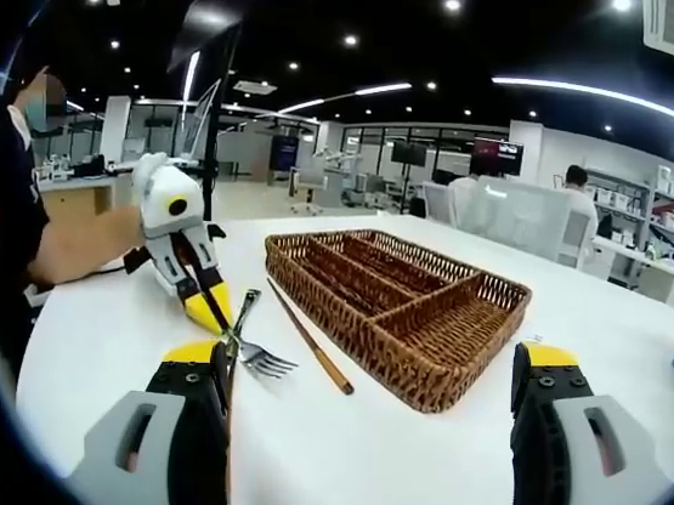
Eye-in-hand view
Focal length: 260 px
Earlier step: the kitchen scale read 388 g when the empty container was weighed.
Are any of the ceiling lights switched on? Yes, they are.
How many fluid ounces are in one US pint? 16 fluid ounces
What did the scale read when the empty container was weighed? The scale read 388 g.
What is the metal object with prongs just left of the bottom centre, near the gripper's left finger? It is a fork.
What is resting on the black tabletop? The tabletop is actually white, and it holds a woven basket and some utensils.
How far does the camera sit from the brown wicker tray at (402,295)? 11.4 in
